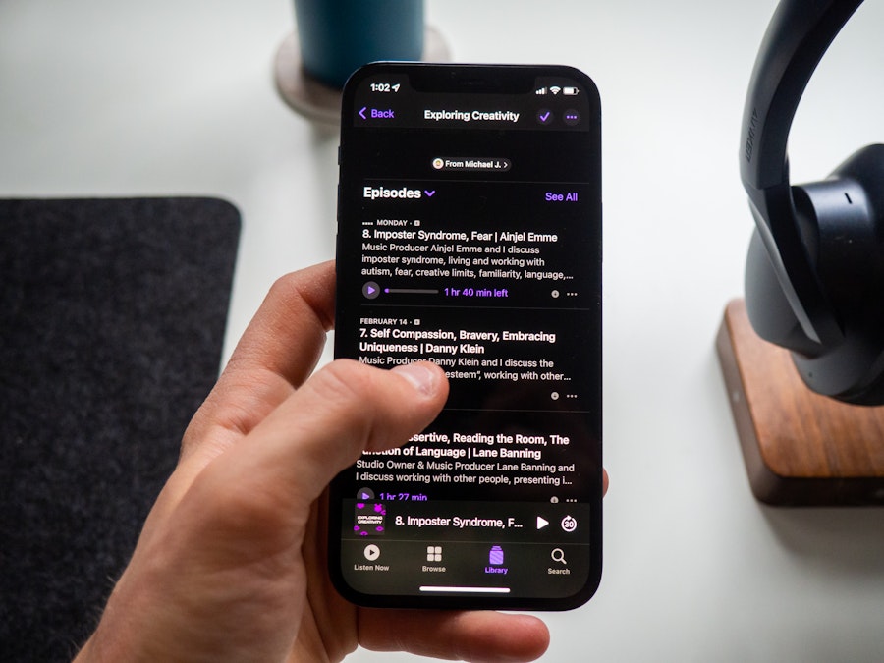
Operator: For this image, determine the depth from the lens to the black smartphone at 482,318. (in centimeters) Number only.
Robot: 33.7
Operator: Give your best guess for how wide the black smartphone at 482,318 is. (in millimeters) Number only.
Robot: 71
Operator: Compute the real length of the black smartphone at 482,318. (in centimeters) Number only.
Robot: 14.5
